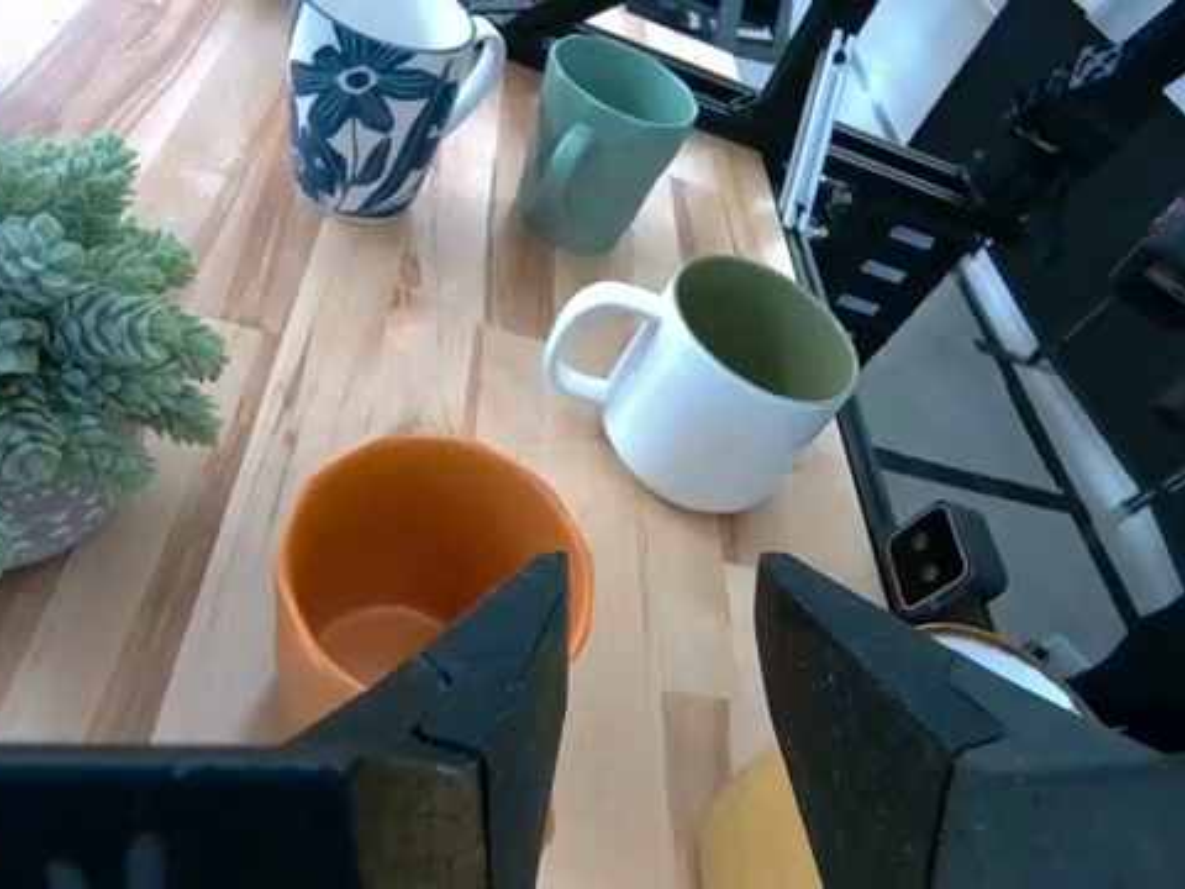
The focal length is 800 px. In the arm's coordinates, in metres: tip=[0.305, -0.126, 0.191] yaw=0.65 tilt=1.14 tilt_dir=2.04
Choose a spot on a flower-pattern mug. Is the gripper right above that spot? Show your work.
Flower-pattern mug: pixel (378, 92)
Where the gripper would land: below the picture
Gap right in the picture ≈ -0.085 m
Gap up in the picture ≈ 0.320 m
Picture right, in the arm's axes = (cos(yaw), sin(yaw)) = (cos(0.65), sin(0.65)) = (0.796, 0.605)
Picture up, in the arm's axes = (-sin(yaw), cos(yaw)) = (-0.605, 0.796)
Move = gap right × picture right + gap up × picture up = -0.085 × (0.796, 0.605) + 0.320 × (-0.605, 0.796) = (-0.261, 0.203) m
Goal = tip + move = (0.305, -0.126) + (-0.261, 0.203) = (0.044, 0.077) m
Distance to move = √((-0.261)² + 0.203²) = 0.331 m
Lined up (within 0.02 m)? 0.331 ≥ 0.02, so no
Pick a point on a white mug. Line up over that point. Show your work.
White mug: pixel (707, 374)
Where the gripper would land: below the picture
Gap right in the picture ≈ 0.080 m
Gap up in the picture ≈ 0.194 m
Picture right, in the arm's axes = (cos(yaw), sin(yaw)) = (cos(0.65), sin(0.65)) = (0.796, 0.605)
Picture up, in the arm's axes = (-sin(yaw), cos(yaw)) = (-0.605, 0.796)
Move = gap right × picture right + gap up × picture up = 0.080 × (0.796, 0.605) + 0.194 × (-0.605, 0.796) = (-0.054, 0.203) m
Goal = tip + move = (0.305, -0.126) + (-0.054, 0.203) = (0.251, 0.077) m
Distance to move = √((-0.054)² + 0.203²) = 0.210 m
Lined up already (within 0.02 m)? 0.210 ≥ 0.02, so no
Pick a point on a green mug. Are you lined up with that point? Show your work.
Green mug: pixel (601, 137)
Where the gripper would land: below the picture
Gap right in the picture ≈ 0.028 m
Gap up in the picture ≈ 0.359 m
Picture right, in the arm's axes = (cos(yaw), sin(yaw)) = (cos(0.65), sin(0.65)) = (0.796, 0.605)
Picture up, in the arm's axes = (-sin(yaw), cos(yaw)) = (-0.605, 0.796)
Move = gap right × picture right + gap up × picture up = 0.028 × (0.796, 0.605) + 0.359 × (-0.605, 0.796) = (-0.195, 0.303) m
Goal = tip + move = (0.305, -0.126) + (-0.195, 0.303) = (0.110, 0.177) m
Distance to move = √((-0.195)² + 0.303²) = 0.360 m
Lined up (within 0.02 m)? 0.360 ≥ 0.02, so no
